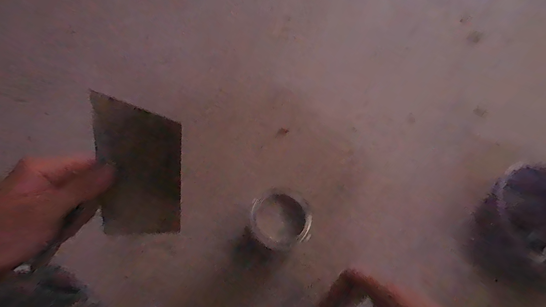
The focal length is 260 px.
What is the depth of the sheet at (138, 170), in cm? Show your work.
Edge pixels: (114, 97), (114, 234)
Real size ≈ 13.4 cm
Size in pixels = 234 - 97 = 137 px
Depth = focal length × real size / size in pixels = 260 × 13.4 / 137 = 25.4 cm
